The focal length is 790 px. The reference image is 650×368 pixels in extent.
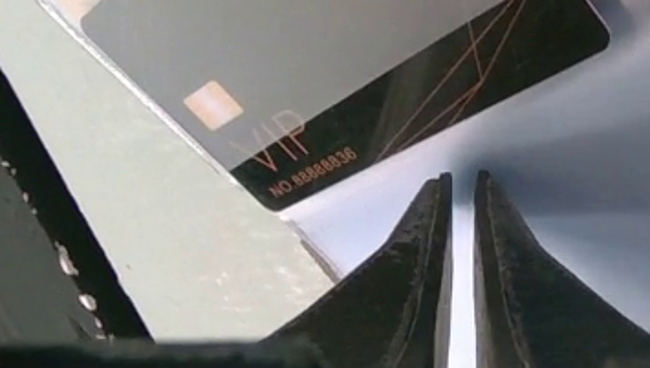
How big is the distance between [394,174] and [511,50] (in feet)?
0.124

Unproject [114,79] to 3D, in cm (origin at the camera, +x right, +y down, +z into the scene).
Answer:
(-4.8, -2.5, 19.5)

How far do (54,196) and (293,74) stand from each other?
0.115 meters

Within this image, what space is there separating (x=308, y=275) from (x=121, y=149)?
0.056 m

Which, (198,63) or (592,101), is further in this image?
(198,63)

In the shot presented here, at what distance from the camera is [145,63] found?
0.511 ft

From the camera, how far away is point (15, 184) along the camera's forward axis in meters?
0.234

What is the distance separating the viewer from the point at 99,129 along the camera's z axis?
8.14 inches

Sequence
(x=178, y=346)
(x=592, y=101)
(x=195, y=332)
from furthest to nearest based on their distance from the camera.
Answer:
(x=195, y=332)
(x=592, y=101)
(x=178, y=346)

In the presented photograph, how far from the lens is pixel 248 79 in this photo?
14.8cm

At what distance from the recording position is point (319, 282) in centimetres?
19.7

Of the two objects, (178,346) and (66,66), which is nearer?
(178,346)

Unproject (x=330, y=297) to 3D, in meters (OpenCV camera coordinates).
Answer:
(0.001, 0.013, 0.093)

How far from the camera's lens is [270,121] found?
15.3cm

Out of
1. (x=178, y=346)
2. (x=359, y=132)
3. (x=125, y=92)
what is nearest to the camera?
(x=178, y=346)

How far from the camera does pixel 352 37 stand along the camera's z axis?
0.132 meters

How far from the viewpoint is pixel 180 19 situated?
0.144m

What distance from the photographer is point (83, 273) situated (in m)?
0.245

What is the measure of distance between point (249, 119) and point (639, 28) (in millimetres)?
75

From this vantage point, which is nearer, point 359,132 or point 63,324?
point 359,132

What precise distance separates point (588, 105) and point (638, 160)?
13 millimetres

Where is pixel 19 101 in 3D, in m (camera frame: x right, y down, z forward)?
(-0.076, -0.022, 0.217)

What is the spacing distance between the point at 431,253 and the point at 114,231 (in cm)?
14.0
